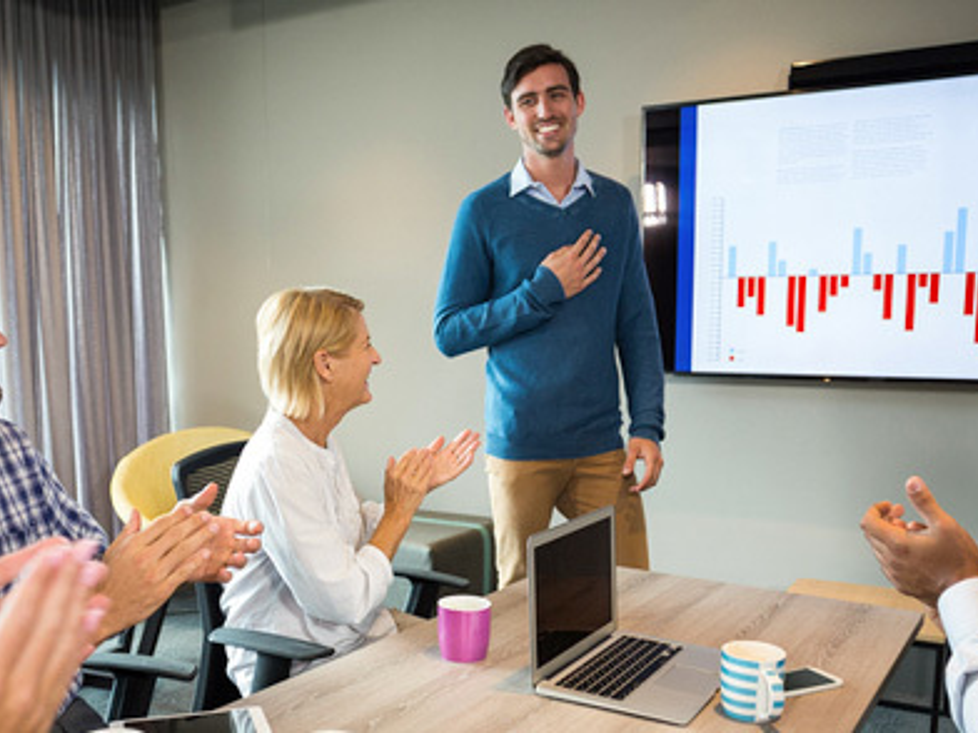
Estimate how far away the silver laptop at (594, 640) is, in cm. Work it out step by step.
Opposite edges: (611, 508), (611, 713)
Actual span ≈ 30.9 cm
Span in the image = 713 − 508 = 205 px
Focal length ≈ 920 px
Depth = focal length × actual span ÷ span in the image = 920 × 30.9 ÷ 205 = 138.7 cm
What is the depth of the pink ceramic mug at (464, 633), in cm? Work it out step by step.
Opposite edges: (464, 594), (464, 663)
Actual span ≈ 10.8 cm
Span in the image = 663 − 594 = 69 px
Depth = focal length × actual span ÷ span in the image = 920 × 10.8 ÷ 69 = 144.0 cm
